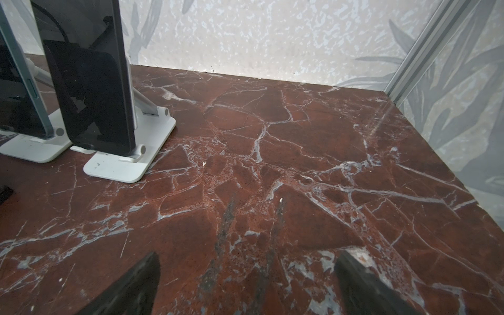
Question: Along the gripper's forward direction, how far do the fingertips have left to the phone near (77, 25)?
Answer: Measured along the approach axis, the fingertips are short of the phone near (77, 25) by 4 inches.

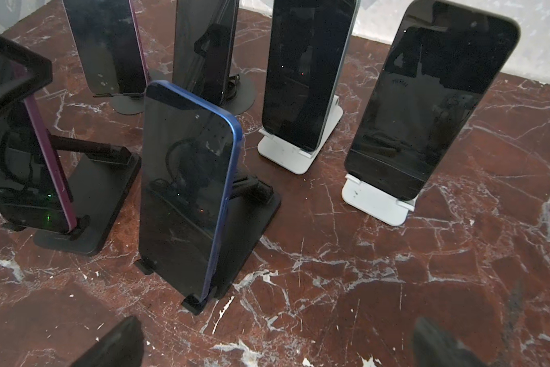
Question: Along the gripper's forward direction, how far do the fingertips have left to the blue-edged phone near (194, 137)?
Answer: Measured along the approach axis, the fingertips are short of the blue-edged phone near (194, 137) by 4 inches.

